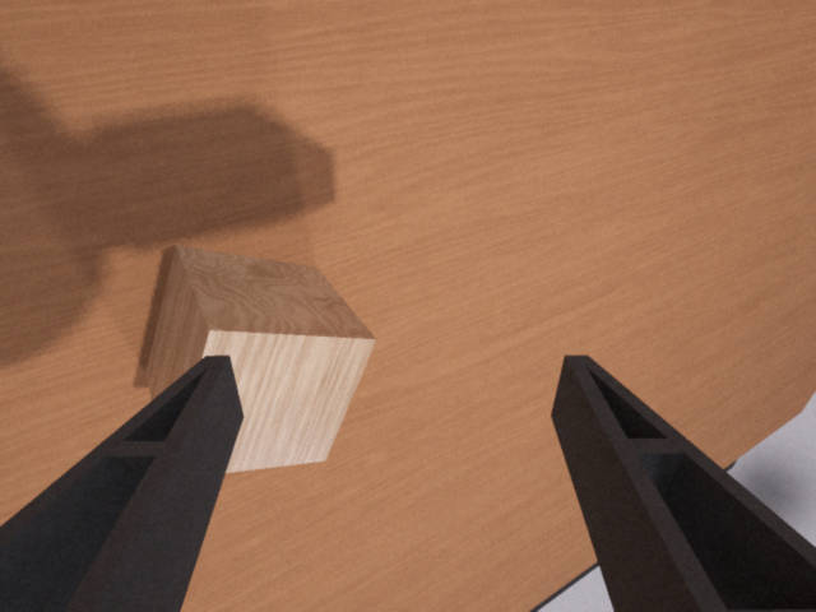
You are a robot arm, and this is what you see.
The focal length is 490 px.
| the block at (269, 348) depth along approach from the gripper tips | 1.6 in. |
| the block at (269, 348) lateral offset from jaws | 1.4 in left. |
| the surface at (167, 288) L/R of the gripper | Left. |
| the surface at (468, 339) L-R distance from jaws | 1.5 in right. |
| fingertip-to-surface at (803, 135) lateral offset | 11.2 in right. |
